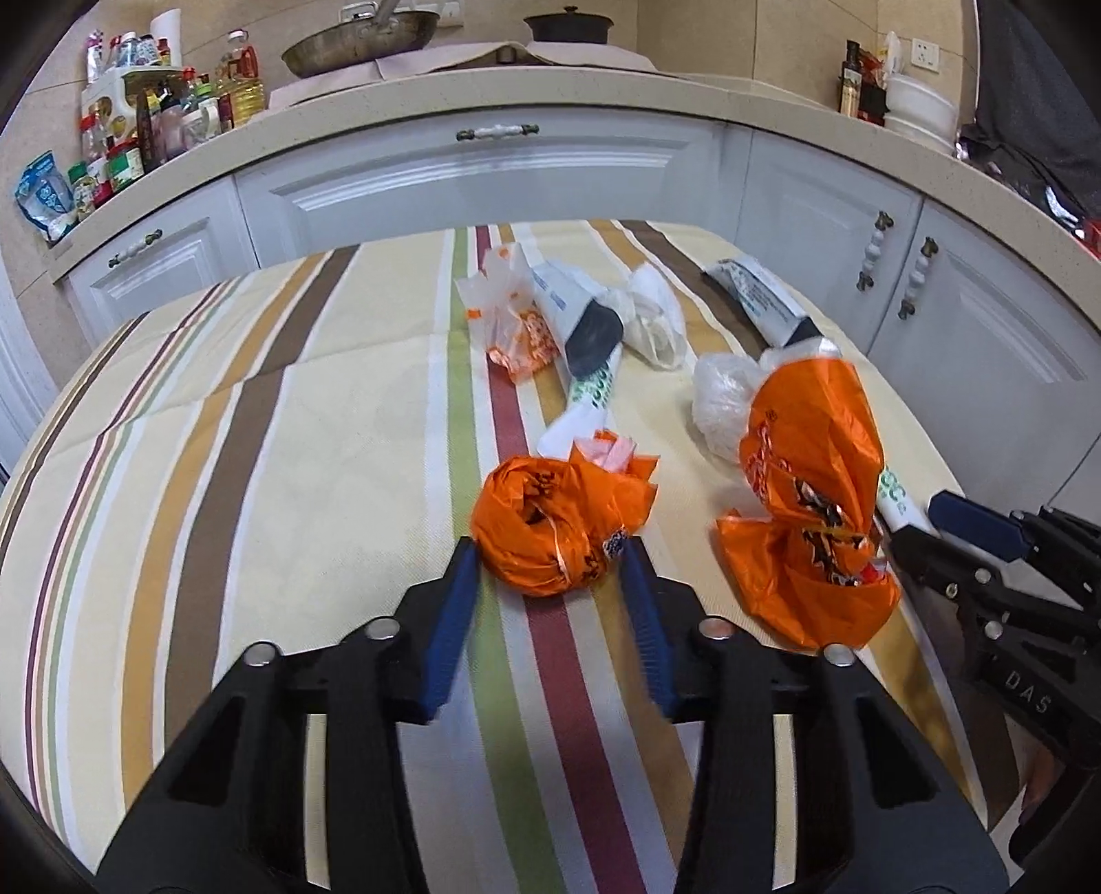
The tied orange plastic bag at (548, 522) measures 5.0 centimeters across.
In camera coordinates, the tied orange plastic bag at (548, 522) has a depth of 11.2 centimeters.
